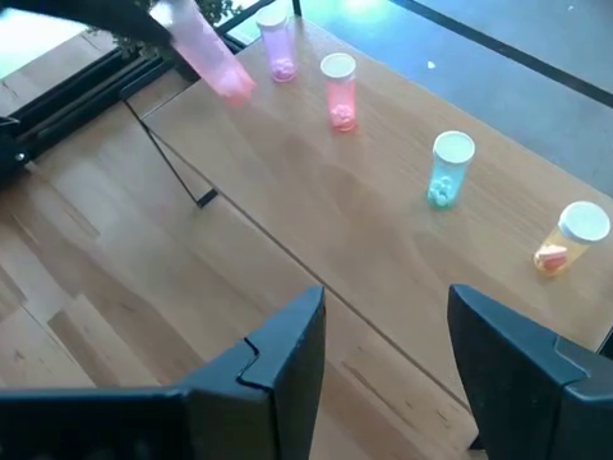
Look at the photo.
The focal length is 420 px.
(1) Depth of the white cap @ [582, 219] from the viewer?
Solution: 0.241 meters
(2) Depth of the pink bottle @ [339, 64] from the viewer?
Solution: 0.312 meters
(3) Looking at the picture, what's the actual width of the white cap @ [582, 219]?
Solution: 0.028 meters
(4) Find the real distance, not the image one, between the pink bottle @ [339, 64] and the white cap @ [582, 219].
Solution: 0.201 meters
